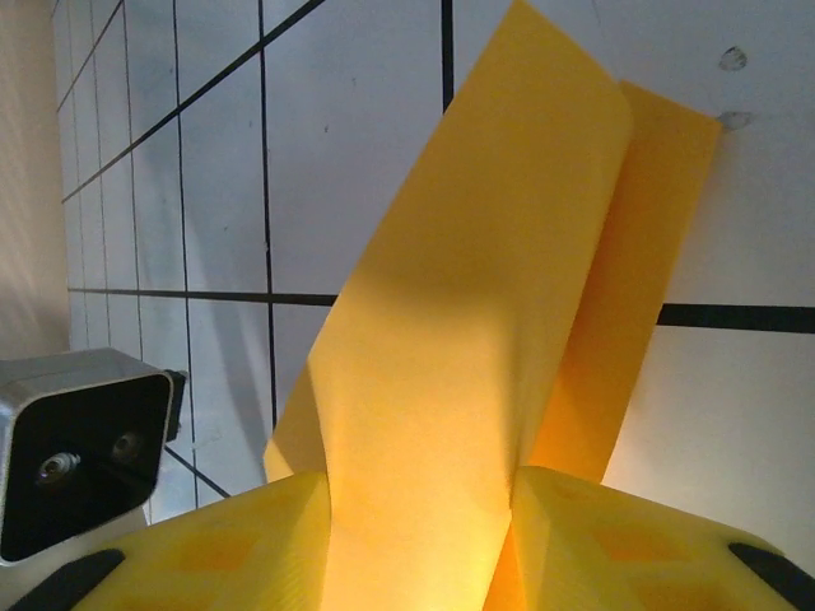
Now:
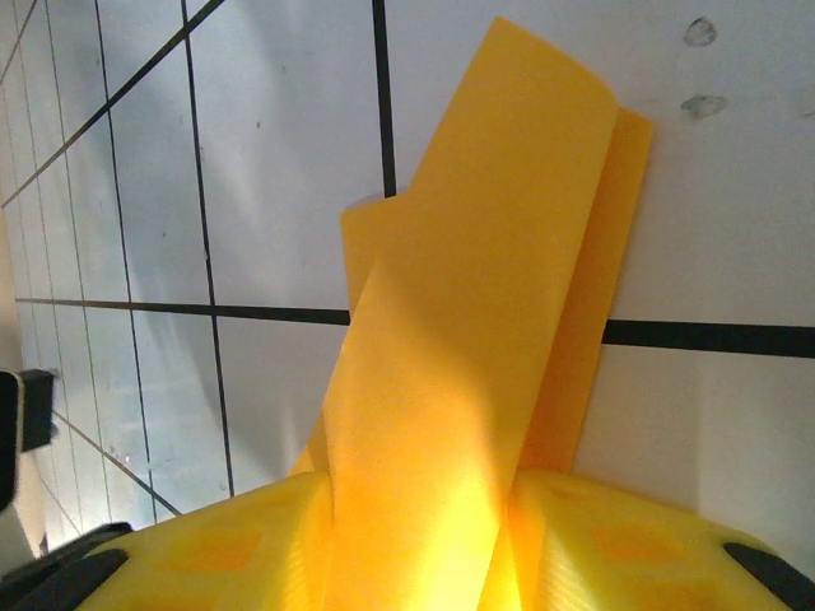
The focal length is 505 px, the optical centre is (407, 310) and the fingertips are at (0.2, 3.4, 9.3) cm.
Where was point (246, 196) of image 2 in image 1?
[310, 194]
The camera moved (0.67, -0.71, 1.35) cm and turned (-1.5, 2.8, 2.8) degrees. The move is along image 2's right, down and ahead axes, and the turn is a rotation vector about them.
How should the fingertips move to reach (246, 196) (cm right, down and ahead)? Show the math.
In image 1: (310, 194)
Lens distortion: small
With the camera's turn undone = (310, 194) rotated by (1.5, -2.8, -2.8) degrees = (277, 184)
Shift in x = 277 - 246 = 31 px
Pixels from centre = 277 - 407 = -130 px
Depth = (focal length * move right - pixels from centre * move ahead) / shift = (505 * 0.67 - (-130) * 1.35) / 31 = (338.35 - (-175.5)) / 31 = 513.85 / 31 = 16.6 cm
Right of the camera = (x - centre x) * depth / focal length = (246 - 407) * 16.6 / 505 = -5.3 cm
Down from the camera = (y - centre y) * depth / focal length = (196 - 310) * 16.6 / 505 = -3.7 cm
From the fingertips = (right, down, depth) - fingertips = (-5.3, -3.7, 16.6) - (0.2, 3.4, 9.3) = (-5.5, -7.1, 7.3) cm
Between the fingers? no
